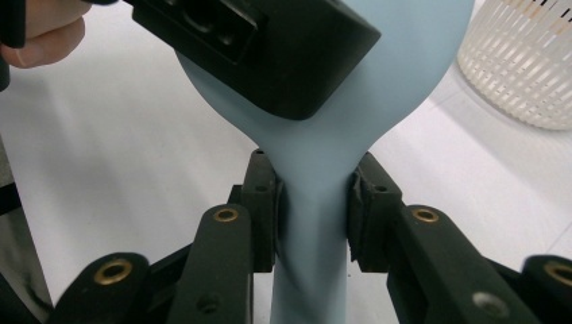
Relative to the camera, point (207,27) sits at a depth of 40 mm.
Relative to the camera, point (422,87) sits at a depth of 67 mm.
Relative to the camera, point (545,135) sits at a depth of 236 mm.
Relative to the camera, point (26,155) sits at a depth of 176 mm.
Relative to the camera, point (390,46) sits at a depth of 63 mm.
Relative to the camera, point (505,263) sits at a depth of 175 mm.
